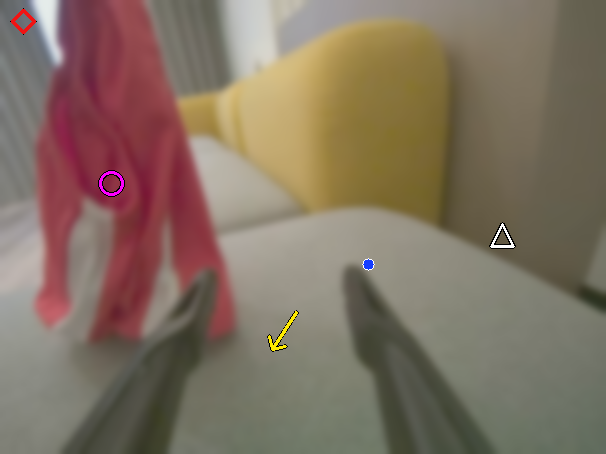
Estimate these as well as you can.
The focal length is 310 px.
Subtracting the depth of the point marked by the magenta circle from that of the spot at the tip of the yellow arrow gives 5.2 centimetres.
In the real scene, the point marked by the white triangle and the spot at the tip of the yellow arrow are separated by 60.8 centimetres, point to point.
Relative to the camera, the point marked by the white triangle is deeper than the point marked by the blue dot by 30.3 centimetres.
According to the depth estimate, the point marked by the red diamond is 273.1 centimetres from the camera.
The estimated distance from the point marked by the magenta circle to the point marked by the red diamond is 403.2 centimetres.
